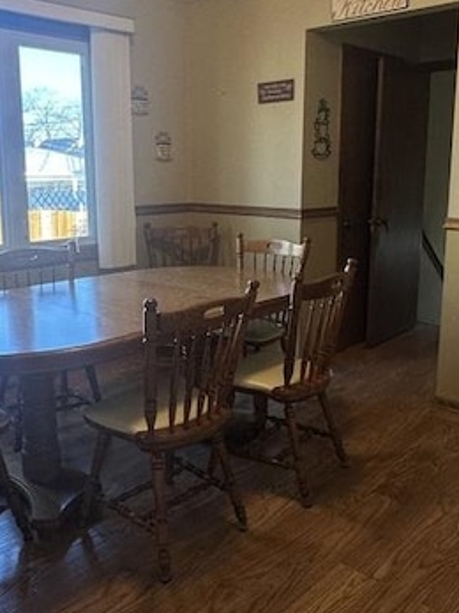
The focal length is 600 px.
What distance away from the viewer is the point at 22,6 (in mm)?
3142

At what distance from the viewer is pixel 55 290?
260 cm

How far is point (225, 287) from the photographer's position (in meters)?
2.65

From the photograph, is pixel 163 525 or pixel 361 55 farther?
pixel 361 55

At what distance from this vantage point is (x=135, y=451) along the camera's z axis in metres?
2.75

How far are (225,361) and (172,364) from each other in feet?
0.60

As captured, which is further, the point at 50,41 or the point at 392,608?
the point at 50,41

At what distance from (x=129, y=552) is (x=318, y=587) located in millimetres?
627

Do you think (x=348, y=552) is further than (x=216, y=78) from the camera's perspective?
No

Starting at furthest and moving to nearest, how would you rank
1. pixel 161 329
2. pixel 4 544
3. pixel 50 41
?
pixel 50 41 > pixel 4 544 > pixel 161 329

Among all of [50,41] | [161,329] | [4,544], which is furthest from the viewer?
[50,41]

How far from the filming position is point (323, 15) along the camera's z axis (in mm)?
3446

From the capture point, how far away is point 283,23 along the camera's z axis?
3.63 metres

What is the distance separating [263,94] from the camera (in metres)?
3.80

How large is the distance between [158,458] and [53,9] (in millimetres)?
2620

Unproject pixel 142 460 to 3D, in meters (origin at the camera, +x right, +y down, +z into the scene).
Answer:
(-0.38, 0.66, 2.67)

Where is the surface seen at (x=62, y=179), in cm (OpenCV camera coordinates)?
(-103, -79, 365)

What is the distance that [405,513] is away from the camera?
225 cm

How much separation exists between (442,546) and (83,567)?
1.17 meters

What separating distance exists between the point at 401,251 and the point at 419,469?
86.8 inches

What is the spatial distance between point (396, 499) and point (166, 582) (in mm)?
946

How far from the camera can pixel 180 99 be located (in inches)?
166

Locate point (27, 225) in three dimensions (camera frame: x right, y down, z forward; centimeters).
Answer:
(-119, -49, 352)
